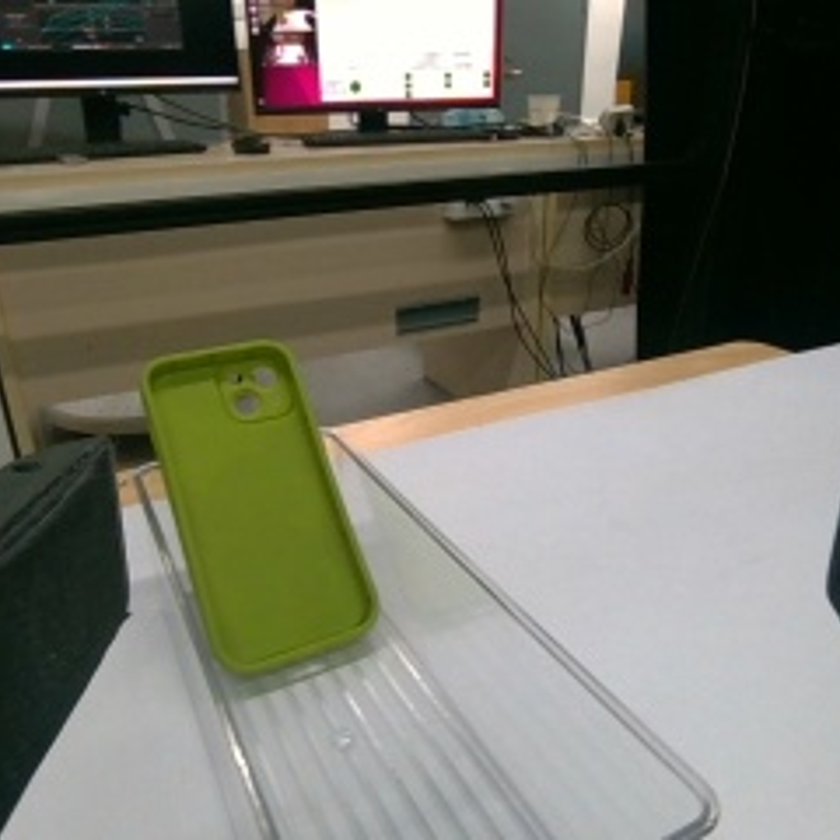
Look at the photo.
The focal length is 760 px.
* **the phone case at x=281, y=582 long side:** 152 mm
* **the phone case at x=281, y=582 grasp width:** 74 mm
* **distance camera to the tray at x=439, y=733:** 289 mm
* **the phone case at x=281, y=582 z distance from camera:** 335 mm
